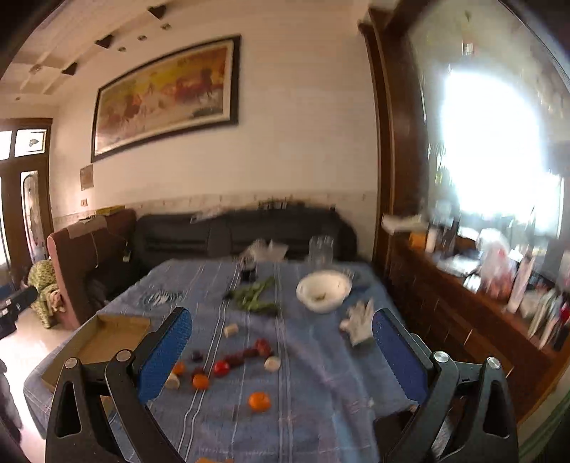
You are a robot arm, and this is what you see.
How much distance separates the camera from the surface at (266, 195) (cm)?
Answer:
Somewhere near 173.4 cm.
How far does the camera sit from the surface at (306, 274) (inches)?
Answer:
31.0 in from the camera.
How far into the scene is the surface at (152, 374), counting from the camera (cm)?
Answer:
Roughly 6.2 cm from the viewpoint.
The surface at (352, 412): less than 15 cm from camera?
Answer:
No
